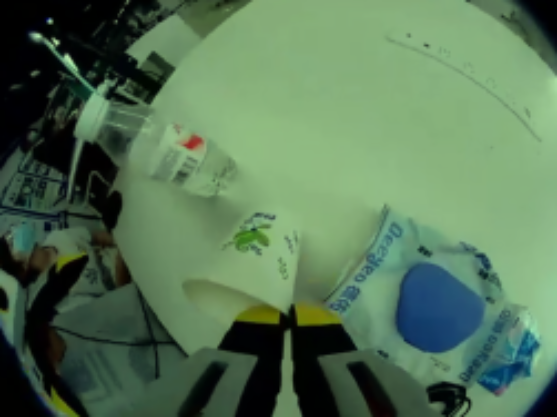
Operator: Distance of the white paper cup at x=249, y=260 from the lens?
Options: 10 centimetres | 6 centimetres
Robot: 10 centimetres
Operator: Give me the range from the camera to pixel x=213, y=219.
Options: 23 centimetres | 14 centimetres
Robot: 23 centimetres
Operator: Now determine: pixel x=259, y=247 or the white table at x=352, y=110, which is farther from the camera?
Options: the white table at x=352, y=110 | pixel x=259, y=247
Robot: the white table at x=352, y=110
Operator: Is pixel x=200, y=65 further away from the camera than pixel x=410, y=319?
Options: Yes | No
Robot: Yes
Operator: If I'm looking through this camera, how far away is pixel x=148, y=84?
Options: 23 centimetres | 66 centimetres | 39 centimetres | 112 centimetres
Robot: 39 centimetres
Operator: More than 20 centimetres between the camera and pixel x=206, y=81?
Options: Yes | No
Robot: Yes
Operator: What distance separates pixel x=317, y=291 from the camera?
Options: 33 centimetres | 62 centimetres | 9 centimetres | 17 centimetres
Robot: 17 centimetres
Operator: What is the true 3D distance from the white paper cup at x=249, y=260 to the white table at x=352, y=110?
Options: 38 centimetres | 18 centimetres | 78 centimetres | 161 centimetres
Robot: 18 centimetres
